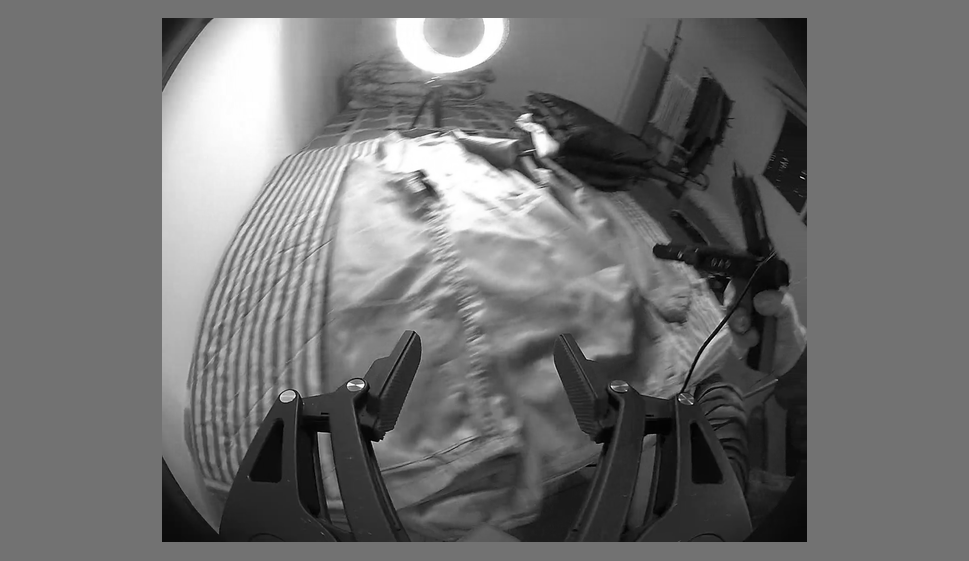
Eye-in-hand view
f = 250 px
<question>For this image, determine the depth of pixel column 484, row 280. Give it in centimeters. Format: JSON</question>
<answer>{"estimate_cm": 31.8}</answer>
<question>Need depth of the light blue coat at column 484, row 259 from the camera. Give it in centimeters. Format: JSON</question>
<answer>{"estimate_cm": 34.2}</answer>
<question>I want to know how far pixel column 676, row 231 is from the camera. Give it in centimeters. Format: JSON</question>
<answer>{"estimate_cm": 139.2}</answer>
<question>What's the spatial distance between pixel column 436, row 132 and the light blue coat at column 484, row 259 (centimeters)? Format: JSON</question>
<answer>{"estimate_cm": 44.8}</answer>
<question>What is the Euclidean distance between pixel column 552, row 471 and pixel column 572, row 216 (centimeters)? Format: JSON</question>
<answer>{"estimate_cm": 41.3}</answer>
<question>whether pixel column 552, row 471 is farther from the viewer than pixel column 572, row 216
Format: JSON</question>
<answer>{"estimate": false}</answer>
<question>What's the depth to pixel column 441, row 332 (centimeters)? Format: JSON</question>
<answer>{"estimate_cm": 25.6}</answer>
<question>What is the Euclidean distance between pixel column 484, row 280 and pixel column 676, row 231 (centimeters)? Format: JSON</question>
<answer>{"estimate_cm": 177.7}</answer>
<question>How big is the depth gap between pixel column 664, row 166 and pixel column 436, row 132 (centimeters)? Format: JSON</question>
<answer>{"estimate_cm": 120.9}</answer>
